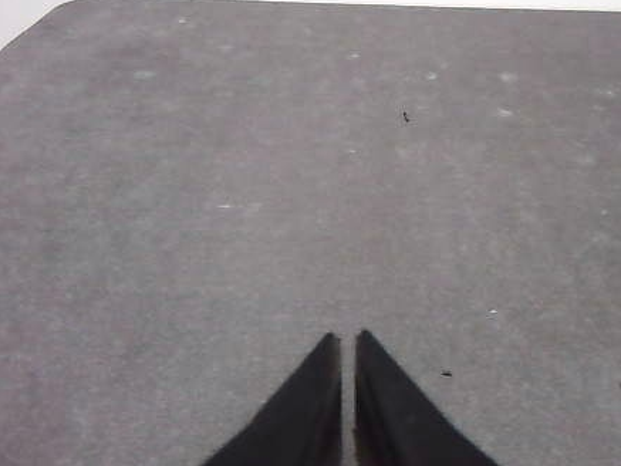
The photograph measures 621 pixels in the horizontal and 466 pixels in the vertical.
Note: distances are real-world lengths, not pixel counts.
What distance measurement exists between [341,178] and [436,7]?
37.6 cm

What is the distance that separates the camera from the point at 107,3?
26.79 inches

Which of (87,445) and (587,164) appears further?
(587,164)

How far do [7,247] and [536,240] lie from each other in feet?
0.908

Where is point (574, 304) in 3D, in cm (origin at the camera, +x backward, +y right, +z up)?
(-30.4, 12.6, -3.4)

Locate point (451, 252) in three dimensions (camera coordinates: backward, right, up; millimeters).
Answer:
(-338, 74, -10)

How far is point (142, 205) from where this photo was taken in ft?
1.221

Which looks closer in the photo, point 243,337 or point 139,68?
point 243,337

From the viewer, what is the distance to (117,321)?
0.297 metres

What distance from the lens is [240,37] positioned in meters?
0.602

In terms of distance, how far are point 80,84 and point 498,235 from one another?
0.344 m

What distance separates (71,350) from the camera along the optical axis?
283 millimetres

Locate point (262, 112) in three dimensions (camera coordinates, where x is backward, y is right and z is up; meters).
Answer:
(-0.470, -0.035, 0.088)

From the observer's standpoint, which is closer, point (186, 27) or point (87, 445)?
point (87, 445)

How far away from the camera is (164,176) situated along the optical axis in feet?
1.302

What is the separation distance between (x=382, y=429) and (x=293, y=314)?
21.2 cm

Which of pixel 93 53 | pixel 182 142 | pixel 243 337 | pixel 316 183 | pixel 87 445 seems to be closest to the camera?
pixel 87 445

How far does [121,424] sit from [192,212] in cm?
14.1

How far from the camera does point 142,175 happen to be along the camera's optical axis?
1.307ft

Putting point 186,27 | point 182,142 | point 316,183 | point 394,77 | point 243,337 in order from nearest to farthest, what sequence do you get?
1. point 243,337
2. point 316,183
3. point 182,142
4. point 394,77
5. point 186,27

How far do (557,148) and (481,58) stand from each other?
16.6cm

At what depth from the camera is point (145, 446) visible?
0.245 m

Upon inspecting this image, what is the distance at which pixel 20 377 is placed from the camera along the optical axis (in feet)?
0.893
